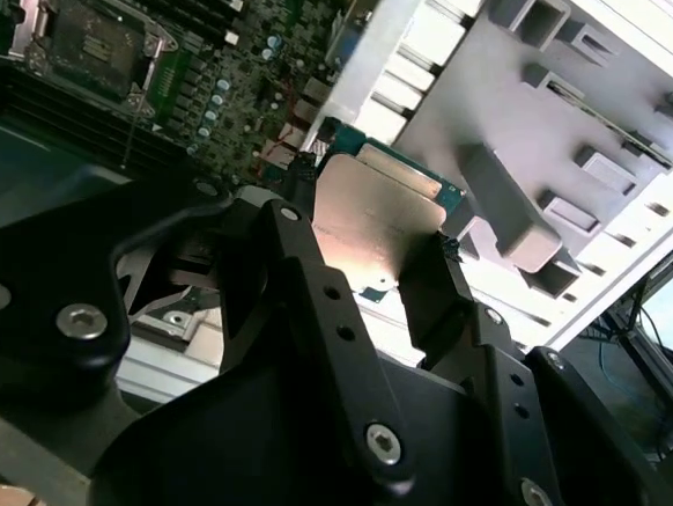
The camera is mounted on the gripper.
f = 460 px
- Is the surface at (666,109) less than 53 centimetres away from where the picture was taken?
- Yes.
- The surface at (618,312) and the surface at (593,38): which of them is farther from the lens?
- The surface at (618,312).
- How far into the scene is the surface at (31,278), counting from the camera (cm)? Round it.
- Close to 6 centimetres.
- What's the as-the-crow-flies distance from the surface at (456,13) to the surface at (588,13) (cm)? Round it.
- Roughly 10 centimetres.
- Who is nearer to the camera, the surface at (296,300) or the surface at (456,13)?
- The surface at (296,300) is closer to the camera.
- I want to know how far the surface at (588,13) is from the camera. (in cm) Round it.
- The depth is 33 centimetres.
